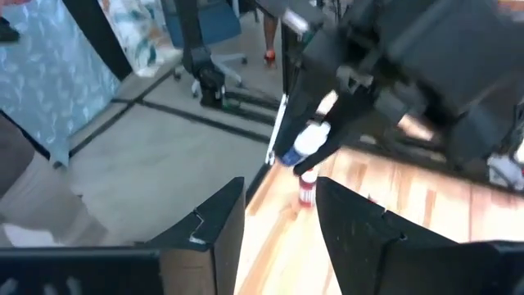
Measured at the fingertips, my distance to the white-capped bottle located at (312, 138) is 7.6 centimetres.
